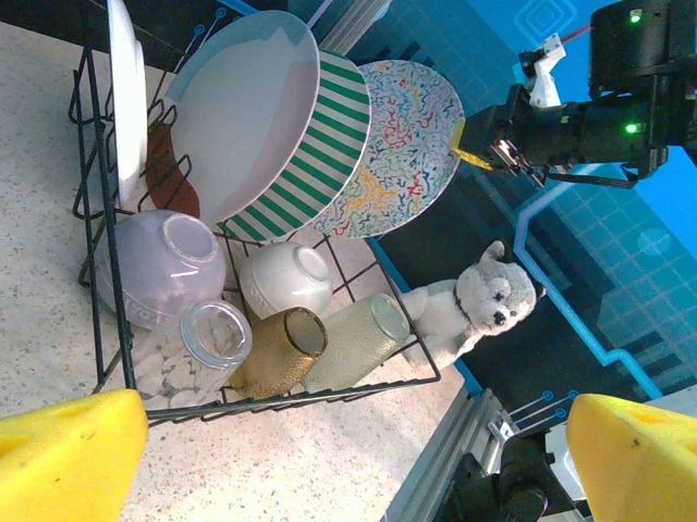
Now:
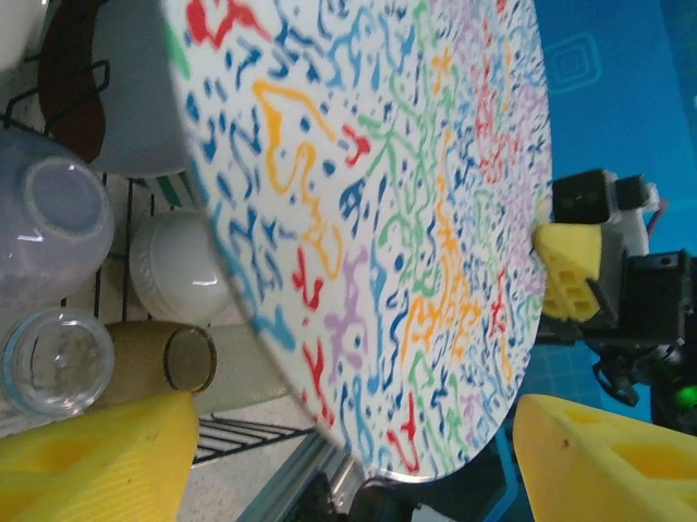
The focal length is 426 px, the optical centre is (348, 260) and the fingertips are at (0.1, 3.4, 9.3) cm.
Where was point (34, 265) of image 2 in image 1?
[183, 284]
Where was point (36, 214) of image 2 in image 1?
[175, 249]
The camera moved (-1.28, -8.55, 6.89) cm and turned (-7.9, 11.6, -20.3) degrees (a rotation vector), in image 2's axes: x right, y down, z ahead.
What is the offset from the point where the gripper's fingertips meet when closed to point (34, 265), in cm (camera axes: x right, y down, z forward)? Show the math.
Match in image 1: (183, 284)
Lens distortion: small
With the camera's turn undone = (183, 284) rotated by (7.9, -11.6, 20.3) degrees = (86, 143)
Shift in y = 143 - 265 = -122 px
Pixels from centre = 143 - 260 = -117 px
Depth = (focal length * move down - pixels from centre * move ahead) / shift = (426 * (-8.55) - (-117) * 6.89) / (-122) = (-3642.3 - (-806.13)) / (-122) = -2836.17 / (-122) = 23.2 cm
Right of the camera: about -17.4 cm
Down from the camera: about 0.3 cm
Offset = (right, down, depth) - fingertips = (-17.4, 0.3, 23.2) - (0.1, 3.4, 9.3) = (-17.5, -3.1, 13.9) cm
Between the fingers? no
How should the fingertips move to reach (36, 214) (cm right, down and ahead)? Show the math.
Match in image 1: (175, 249)
Lens distortion: small
With the camera's turn undone = (175, 249) rotated by (7.9, -11.6, 20.3) degrees = (88, 101)
Shift in y = 101 - 214 = -113 px
Pixels from centre = 101 - 260 = -159 px
Depth = (focal length * move down - pixels from centre * move ahead) / shift = (426 * (-8.55) - (-159) * 6.89) / (-113) = (-3642.3 - (-1095.51)) / (-113) = -2546.79 / (-113) = 22.5 cm
Right of the camera: about -16.7 cm
Down from the camera: about -2.5 cm
Offset = (right, down, depth) - fingertips = (-16.7, -2.5, 22.5) - (0.1, 3.4, 9.3) = (-16.8, -5.9, 13.2) cm
Between the fingers? no
